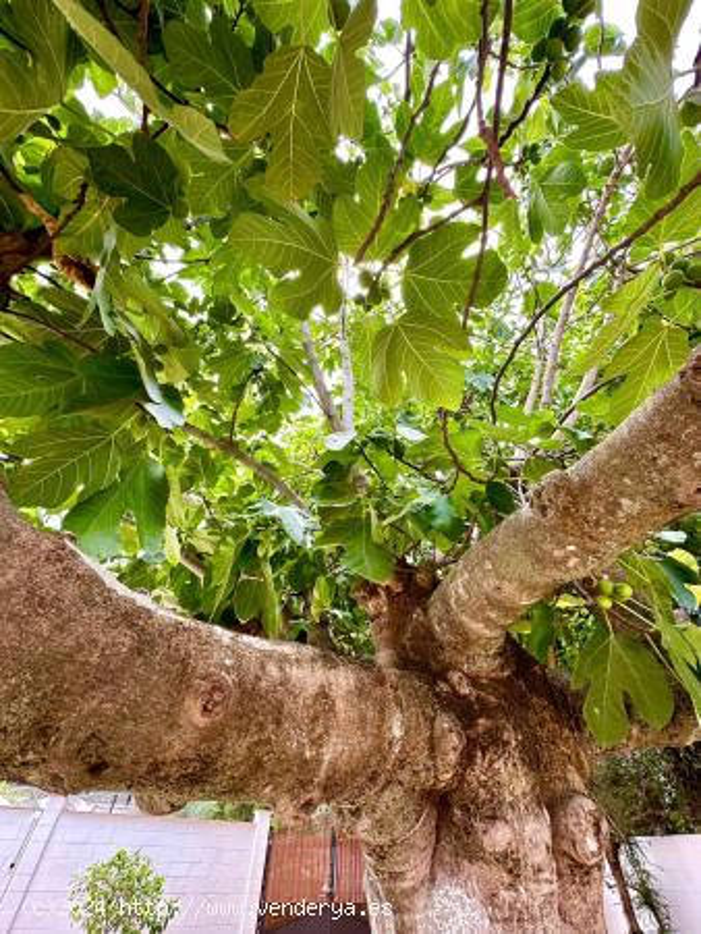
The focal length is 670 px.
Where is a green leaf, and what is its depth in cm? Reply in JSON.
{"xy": [287, 119], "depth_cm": 84.3}
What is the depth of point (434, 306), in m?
1.183
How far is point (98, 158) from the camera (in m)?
0.988
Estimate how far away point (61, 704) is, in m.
1.080
